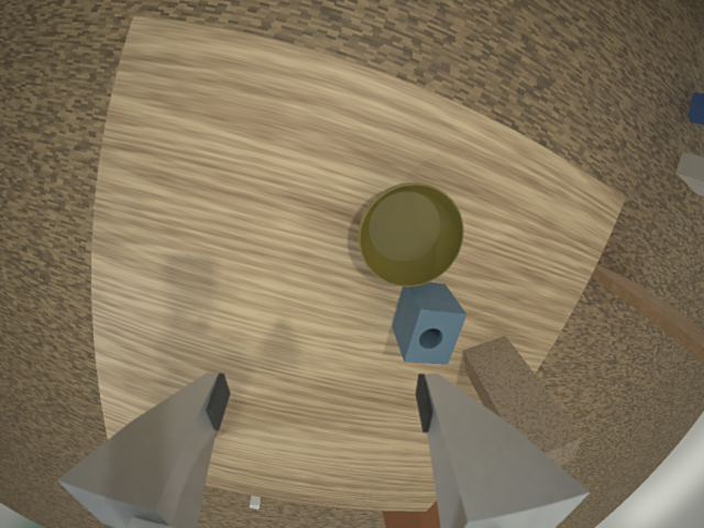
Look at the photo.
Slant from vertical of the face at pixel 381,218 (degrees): 90
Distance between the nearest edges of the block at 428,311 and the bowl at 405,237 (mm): 11
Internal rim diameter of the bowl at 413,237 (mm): 114
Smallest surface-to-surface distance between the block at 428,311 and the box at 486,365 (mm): 69
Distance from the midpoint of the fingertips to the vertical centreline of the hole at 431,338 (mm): 190
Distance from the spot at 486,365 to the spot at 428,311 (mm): 158
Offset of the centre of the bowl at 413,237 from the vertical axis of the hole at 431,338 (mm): 111
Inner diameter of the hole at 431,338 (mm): 28
